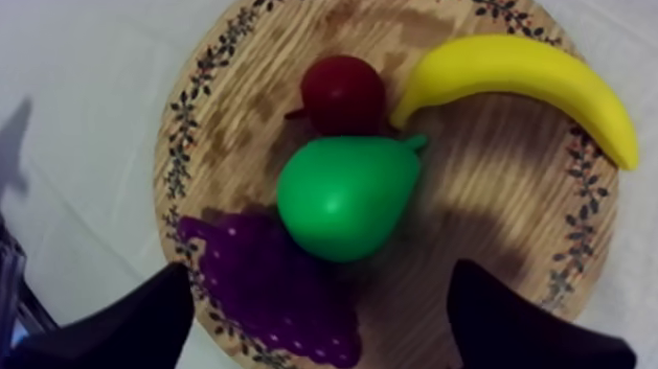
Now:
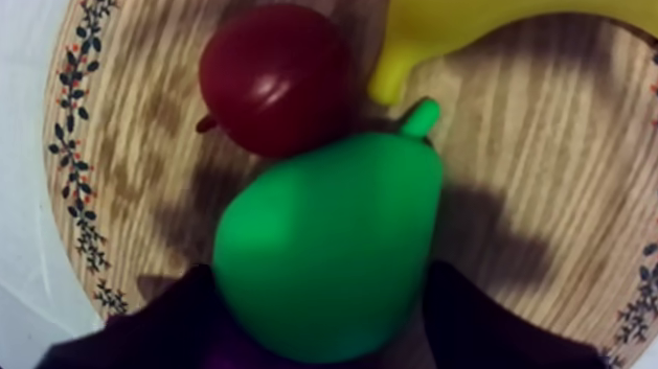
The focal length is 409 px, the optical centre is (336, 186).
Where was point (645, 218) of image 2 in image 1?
[554, 234]
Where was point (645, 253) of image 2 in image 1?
[554, 259]
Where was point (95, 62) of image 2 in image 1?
[226, 61]
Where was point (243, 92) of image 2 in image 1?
[325, 93]
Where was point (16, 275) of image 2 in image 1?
[89, 196]
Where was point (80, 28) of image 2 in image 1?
[222, 37]
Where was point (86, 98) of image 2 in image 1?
[212, 81]
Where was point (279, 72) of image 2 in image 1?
[346, 88]
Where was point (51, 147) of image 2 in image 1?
[173, 105]
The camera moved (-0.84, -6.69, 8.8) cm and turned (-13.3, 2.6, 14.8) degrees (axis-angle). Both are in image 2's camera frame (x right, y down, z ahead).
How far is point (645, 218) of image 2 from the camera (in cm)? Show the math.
Same point in image 1: (554, 234)
Lens distortion: too large to triangulate
Depth by eye ~ 12.8 cm
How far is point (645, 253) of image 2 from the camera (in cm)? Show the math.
Same point in image 1: (554, 259)
Lens distortion: too large to triangulate
Depth by eye ~ 12.9 cm
